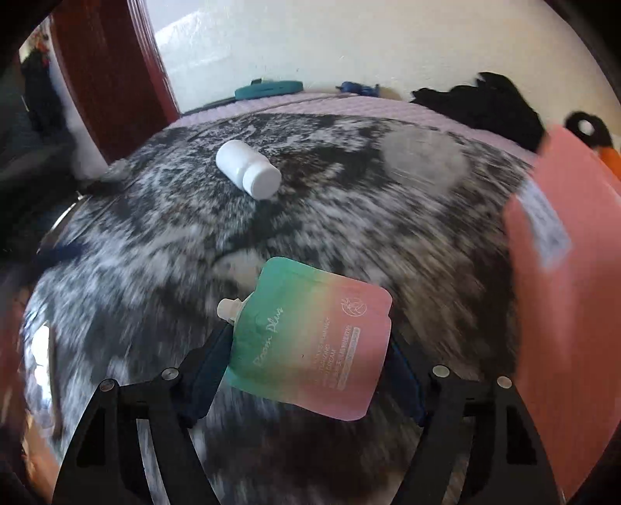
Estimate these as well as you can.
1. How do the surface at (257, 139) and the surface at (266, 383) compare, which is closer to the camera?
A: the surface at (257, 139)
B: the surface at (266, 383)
B
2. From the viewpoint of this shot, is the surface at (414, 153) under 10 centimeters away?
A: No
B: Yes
A
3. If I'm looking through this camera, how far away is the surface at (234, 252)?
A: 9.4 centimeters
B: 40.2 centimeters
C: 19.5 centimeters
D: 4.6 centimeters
C
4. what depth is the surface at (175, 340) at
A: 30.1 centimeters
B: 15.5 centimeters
B
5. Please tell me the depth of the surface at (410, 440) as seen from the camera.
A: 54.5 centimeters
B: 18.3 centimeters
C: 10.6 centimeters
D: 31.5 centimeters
C
